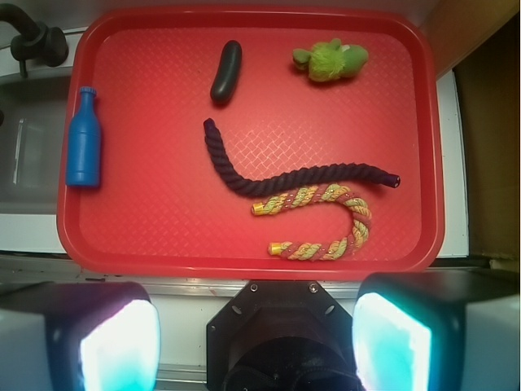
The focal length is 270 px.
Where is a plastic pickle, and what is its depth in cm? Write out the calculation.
Location: (225, 72)
Endpoints: (218, 104), (237, 41)
Apparent span = sqrt((237 - 218)^2 + (104 - 41)^2) = 66 px
True span: about 7.4 cm
Depth = focal length * true span / apparent span = 270 * 7.4 / 66 = 30.3 cm
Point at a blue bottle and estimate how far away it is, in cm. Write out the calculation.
Location: (84, 138)
Endpoints: (69, 136), (100, 137)
Apparent span = sqrt((100 - 69)^2 + (137 - 136)^2) = 31 px
True span: about 3.2 cm
Depth = focal length * true span / apparent span = 270 * 3.2 / 31 = 27.9 cm
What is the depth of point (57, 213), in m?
0.280
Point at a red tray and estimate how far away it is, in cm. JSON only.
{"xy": [243, 265], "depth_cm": 27.5}
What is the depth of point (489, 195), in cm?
26.1
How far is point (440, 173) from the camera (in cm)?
27.6
